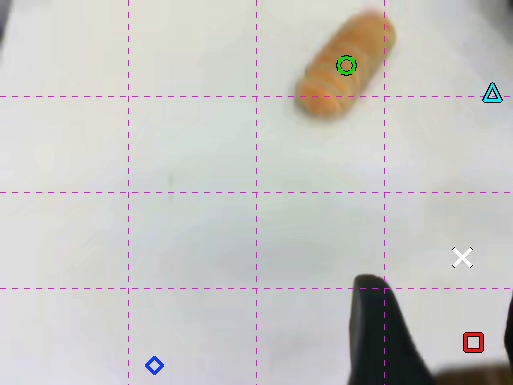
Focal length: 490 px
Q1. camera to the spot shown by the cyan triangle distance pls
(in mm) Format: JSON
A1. {"estimate_mm": 552}

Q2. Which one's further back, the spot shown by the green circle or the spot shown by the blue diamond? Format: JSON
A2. {"estimate": "spot shown by the green circle"}

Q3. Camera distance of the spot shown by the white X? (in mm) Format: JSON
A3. {"estimate_mm": 463}

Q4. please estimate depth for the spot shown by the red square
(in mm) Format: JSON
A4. {"estimate_mm": 427}

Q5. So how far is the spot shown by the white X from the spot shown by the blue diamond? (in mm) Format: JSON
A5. {"estimate_mm": 296}

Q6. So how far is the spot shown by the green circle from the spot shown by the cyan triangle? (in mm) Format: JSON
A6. {"estimate_mm": 170}

